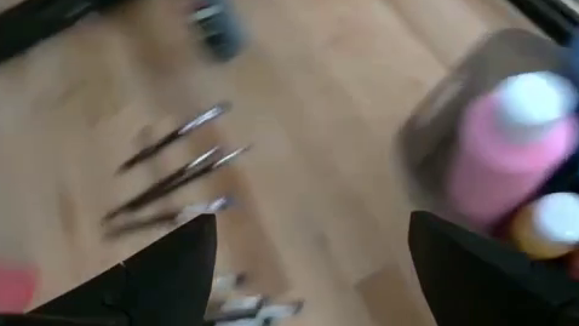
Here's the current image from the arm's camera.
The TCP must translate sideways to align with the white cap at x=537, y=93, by 10.5 cm to the right.
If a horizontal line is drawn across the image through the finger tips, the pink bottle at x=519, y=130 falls above it.
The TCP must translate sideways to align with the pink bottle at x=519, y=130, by 10.2 cm to the right.
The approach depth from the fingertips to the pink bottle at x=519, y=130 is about 8.4 cm.
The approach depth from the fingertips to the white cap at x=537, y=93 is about 8.1 cm.
